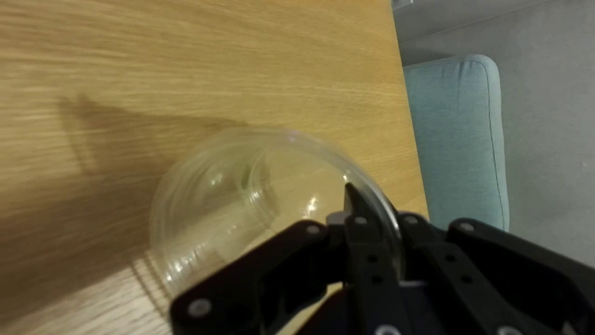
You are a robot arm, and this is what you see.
Question: closest to cam between the teal cushion at (457, 140) and the cup at (232, 196)?
1: the cup 2: the teal cushion
Answer: 1

Question: How far from the camera would you say pixel (275, 178) is?
1: 130 mm 2: 365 mm 3: 218 mm
Answer: 3

Question: is pixel (235, 108) nearer to camera compared to pixel (131, 232)
1: No 2: Yes
Answer: 1

Question: Roughly how far is the cup at (232, 196) from pixel (131, 232) in the actual scene?
1: 91 mm 2: 59 mm 3: 39 mm 4: 25 mm
Answer: 2

Question: Need depth of pixel (62, 245) from the camera.
1: 332 mm 2: 123 mm 3: 202 mm
Answer: 2

Question: Is pixel (200, 81) at less than 400 mm from the camera?
1: No 2: Yes
Answer: 2

